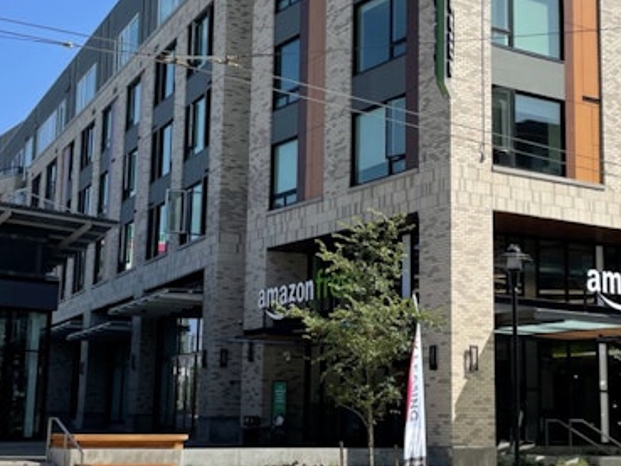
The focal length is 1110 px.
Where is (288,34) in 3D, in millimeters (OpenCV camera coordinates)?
(-680, -6281, 35114)

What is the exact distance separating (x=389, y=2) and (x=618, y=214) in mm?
8564

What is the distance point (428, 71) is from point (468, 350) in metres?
7.25

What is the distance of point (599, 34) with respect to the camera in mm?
30498

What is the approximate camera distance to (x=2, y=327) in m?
33.3

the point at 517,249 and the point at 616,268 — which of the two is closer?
the point at 517,249

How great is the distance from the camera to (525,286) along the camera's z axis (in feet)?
99.6

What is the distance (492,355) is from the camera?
27.0m

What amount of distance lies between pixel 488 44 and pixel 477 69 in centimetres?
90

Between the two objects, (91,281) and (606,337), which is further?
(91,281)

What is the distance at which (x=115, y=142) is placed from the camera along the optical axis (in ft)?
171

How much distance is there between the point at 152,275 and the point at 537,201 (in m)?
20.0

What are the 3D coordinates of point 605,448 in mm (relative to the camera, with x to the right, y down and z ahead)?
(7908, 5779, 29601)

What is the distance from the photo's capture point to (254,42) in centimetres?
3678

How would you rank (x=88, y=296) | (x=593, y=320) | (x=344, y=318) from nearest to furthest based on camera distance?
(x=344, y=318), (x=593, y=320), (x=88, y=296)

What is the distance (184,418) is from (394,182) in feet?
45.7

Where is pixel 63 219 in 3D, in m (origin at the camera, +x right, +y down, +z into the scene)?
(-7.32, -0.41, 33.50)

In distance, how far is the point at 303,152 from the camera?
33142 millimetres

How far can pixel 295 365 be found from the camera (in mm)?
34532

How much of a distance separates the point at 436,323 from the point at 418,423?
130 inches

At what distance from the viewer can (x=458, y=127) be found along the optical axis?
2741cm

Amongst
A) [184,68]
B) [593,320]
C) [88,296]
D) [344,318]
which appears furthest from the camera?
[88,296]
